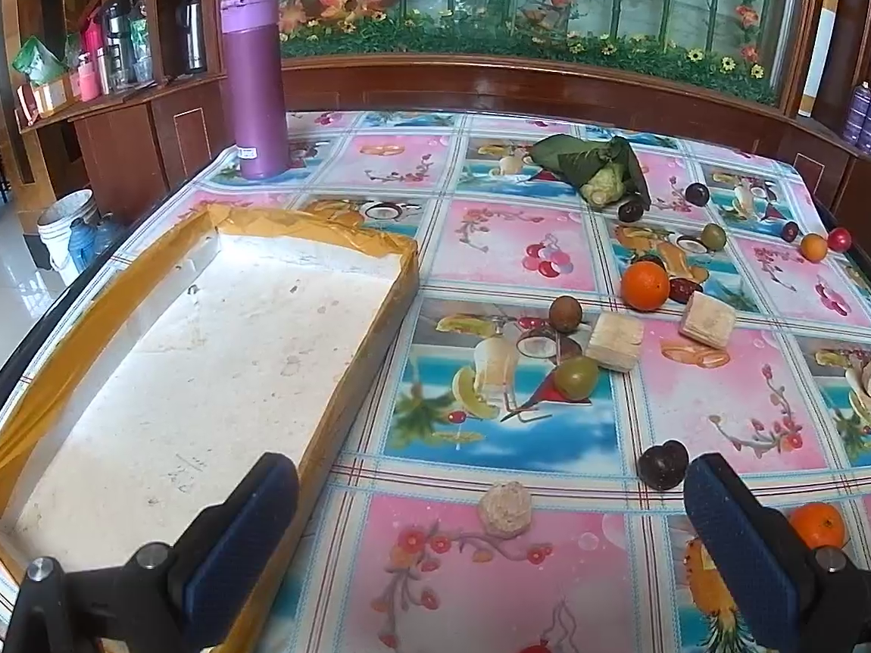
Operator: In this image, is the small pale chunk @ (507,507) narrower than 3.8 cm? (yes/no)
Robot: yes
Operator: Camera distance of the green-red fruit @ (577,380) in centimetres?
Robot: 25.1 cm
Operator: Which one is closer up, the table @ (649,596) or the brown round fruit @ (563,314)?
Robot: the table
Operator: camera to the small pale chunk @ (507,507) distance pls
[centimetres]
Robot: 19.1 cm
